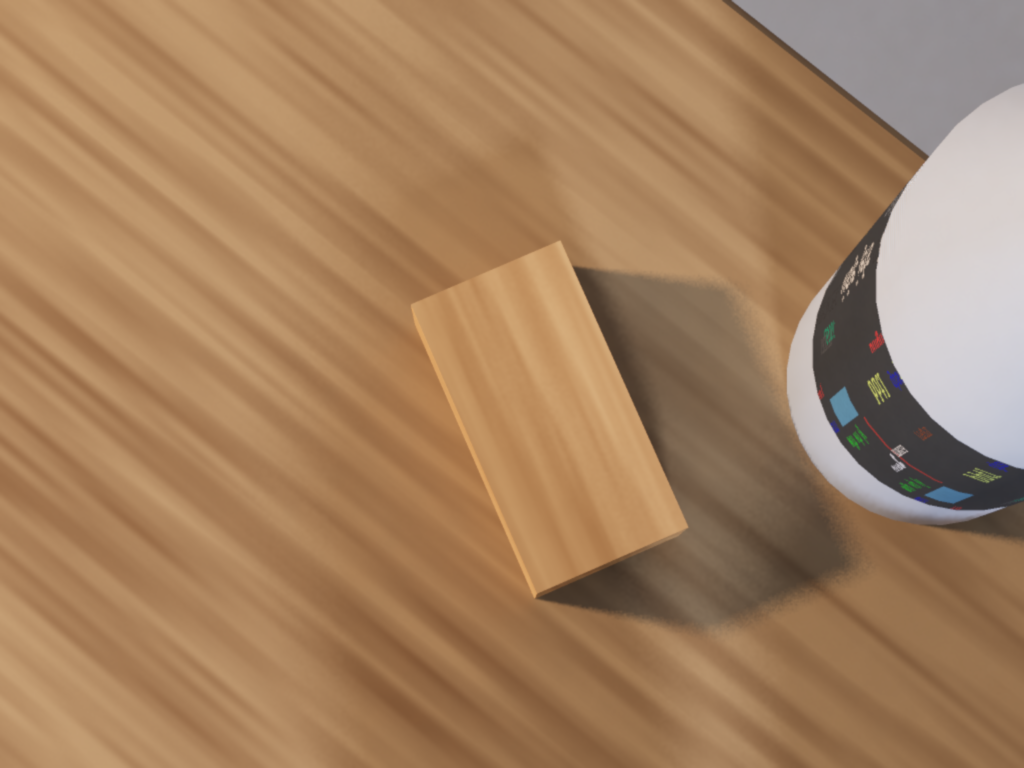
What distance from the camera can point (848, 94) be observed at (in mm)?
497

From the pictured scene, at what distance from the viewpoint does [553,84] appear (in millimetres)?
495

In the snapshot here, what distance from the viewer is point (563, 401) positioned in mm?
460

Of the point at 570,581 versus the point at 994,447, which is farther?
the point at 570,581

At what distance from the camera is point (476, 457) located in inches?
18.27

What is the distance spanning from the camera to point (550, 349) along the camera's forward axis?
1.513 feet

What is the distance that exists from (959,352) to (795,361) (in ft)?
0.436

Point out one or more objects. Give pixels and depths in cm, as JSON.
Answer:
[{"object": "block", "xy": [548, 419], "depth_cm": 45.9}]

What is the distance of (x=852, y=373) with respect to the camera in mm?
406

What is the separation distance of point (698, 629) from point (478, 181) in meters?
0.105

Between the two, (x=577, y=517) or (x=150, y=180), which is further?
(x=150, y=180)

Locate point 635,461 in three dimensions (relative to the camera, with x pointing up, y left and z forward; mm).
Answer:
(-15, -24, 458)

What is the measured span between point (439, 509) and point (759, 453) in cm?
6.8

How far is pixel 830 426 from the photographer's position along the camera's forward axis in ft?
1.466

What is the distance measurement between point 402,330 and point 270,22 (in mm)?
73

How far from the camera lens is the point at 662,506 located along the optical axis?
0.457 meters

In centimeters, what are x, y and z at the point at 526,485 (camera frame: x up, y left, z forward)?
(-2.0, -0.3, 45.8)

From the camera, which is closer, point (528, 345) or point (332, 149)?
point (528, 345)
